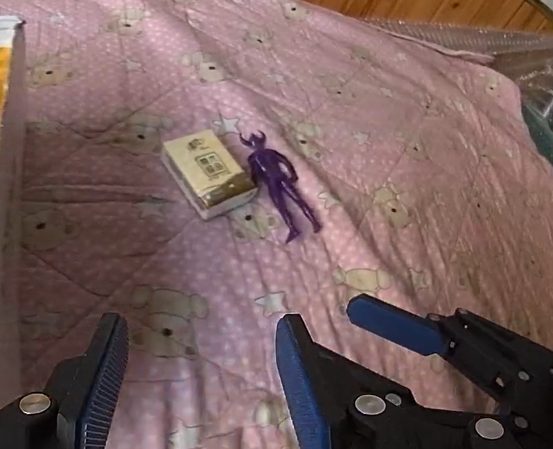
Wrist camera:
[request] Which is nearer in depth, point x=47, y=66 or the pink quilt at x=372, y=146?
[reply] Point x=47, y=66
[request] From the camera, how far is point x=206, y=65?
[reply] 43.7 cm
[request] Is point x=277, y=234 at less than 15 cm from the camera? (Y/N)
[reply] N
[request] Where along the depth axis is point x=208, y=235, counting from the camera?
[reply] 34.2 cm
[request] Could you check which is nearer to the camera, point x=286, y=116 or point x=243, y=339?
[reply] Point x=243, y=339
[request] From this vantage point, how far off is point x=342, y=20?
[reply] 62.1 cm
